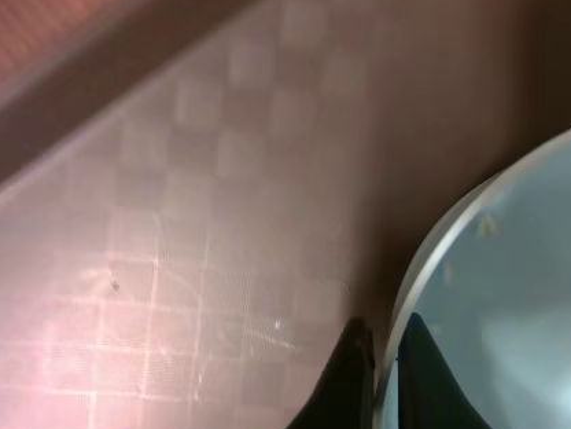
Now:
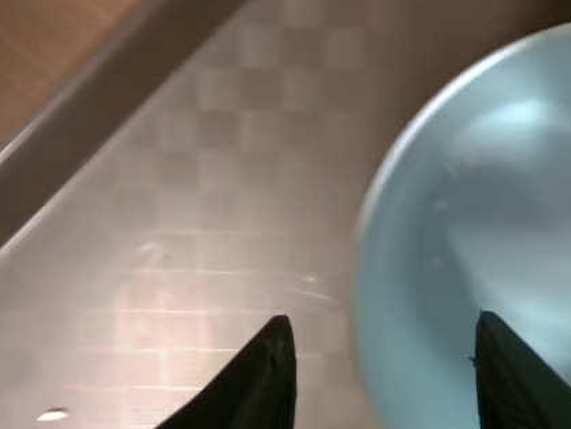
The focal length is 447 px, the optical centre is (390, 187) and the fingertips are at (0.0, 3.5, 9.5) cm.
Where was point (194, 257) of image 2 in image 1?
[146, 290]
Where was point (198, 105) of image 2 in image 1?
[173, 117]
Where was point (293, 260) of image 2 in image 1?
[259, 301]
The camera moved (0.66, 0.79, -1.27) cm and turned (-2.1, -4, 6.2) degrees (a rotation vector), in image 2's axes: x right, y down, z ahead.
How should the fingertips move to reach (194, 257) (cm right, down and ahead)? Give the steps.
Match in image 1: (146, 290)
Lens distortion: small
Without the rotation = (146, 290) rotated by (2.1, 4, -6.2) degrees = (198, 293)
Shift in y = 293 − 257 = 36 px
Pixels from centre = 293 − 187 = 106 px
Depth = (focal length × move down − pixels from centre × move ahead) ÷ shift = (447 × 0.79 − 106 × (-1.27)) ÷ 36 = (353.13 − (-134.62)) ÷ 36 = 487.75 ÷ 36 = 13.5 cm
Right of the camera = (x − centre x) × depth ÷ focal length = (194 − 390) × 13.5 ÷ 447 = -5.9 cm
Down from the camera = (y − centre y) × depth ÷ focal length = (257 − 187) × 13.5 ÷ 447 = 2.1 cm
Offset = (right, down, depth) − fingertips = (-5.9, 2.1, 13.5) − (0.0, 3.5, 9.5) = (-5.9, -1.4, 4.0) cm
Between the fingers? no
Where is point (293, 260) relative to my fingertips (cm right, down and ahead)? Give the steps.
Match in image 1: (259, 301)
Lens distortion: small
Without the rotation = (259, 301) rotated by (2.1, 4, -6.2) degrees = (305, 293)
Shift in y = 293 − 260 = 33 px
Pixels from centre = 293 − 187 = 106 px
Depth = (focal length × move down − pixels from centre × move ahead) ÷ shift = (447 × 0.79 − 106 × (-1.27)) ÷ 33 = (353.13 − (-134.62)) ÷ 33 = 487.75 ÷ 33 = 14.8 cm
Right of the camera = (x − centre x) × depth ÷ focal length = (293 − 390) × 14.8 ÷ 447 = -3.2 cm
Down from the camera = (y − centre y) × depth ÷ focal length = (260 − 187) × 14.8 ÷ 447 = 2.4 cm
Offset = (right, down, depth) − fingertips = (-3.2, 2.4, 14.8) − (0.0, 3.5, 9.5) = (-3.2, -1.1, 5.3) cm
Between the fingers? no
